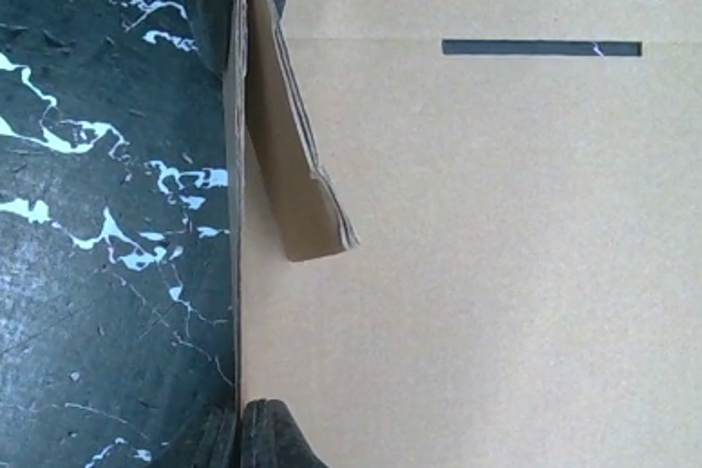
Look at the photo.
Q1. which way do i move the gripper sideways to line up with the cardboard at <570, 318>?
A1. right

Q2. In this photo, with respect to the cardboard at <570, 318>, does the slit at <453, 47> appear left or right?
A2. left

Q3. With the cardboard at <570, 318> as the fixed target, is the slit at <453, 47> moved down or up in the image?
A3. down

